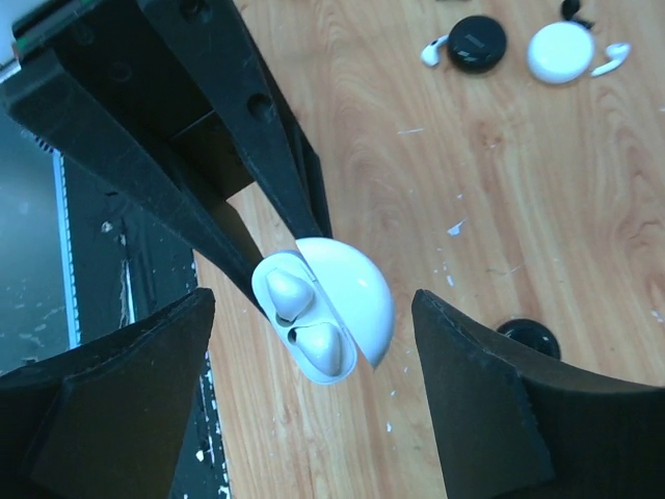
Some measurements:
(1) Would a person facing the camera need to reach to their left to get the black puck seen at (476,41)?
Solution: yes
(2) Would pushing the black puck to the right, as seen from the camera, move it toward the white earbud seen at (617,52)?
Solution: yes
